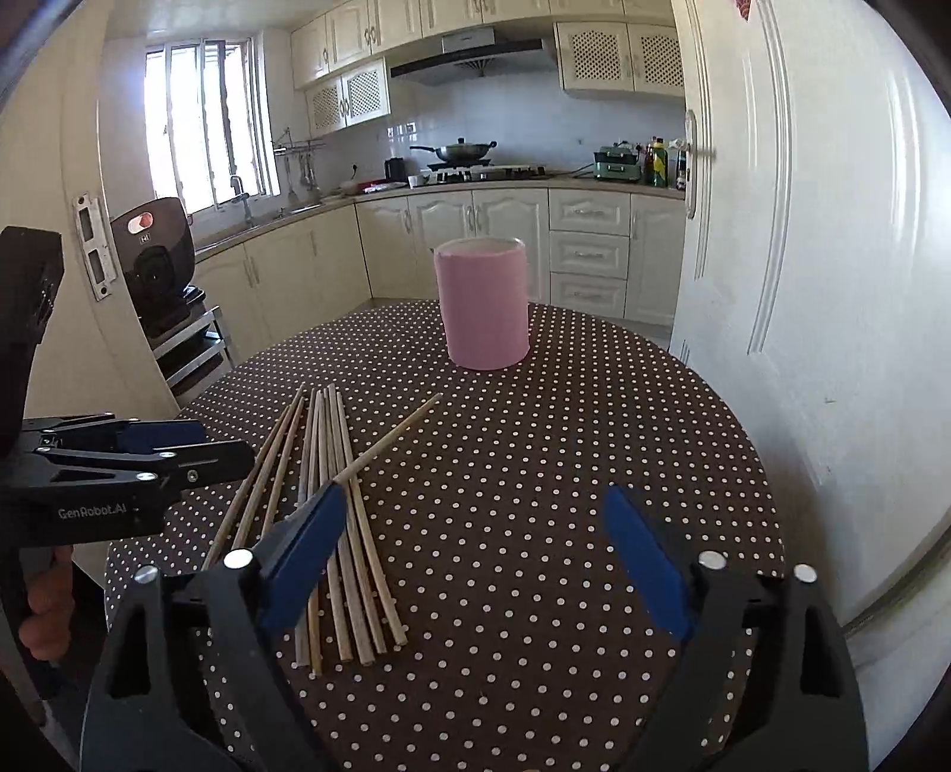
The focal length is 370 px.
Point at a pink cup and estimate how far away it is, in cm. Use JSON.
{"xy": [480, 274], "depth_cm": 28.7}
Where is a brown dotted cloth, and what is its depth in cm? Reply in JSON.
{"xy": [536, 660], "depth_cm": 12.4}
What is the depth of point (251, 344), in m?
1.537
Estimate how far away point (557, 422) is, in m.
0.263
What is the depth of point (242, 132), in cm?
161.9
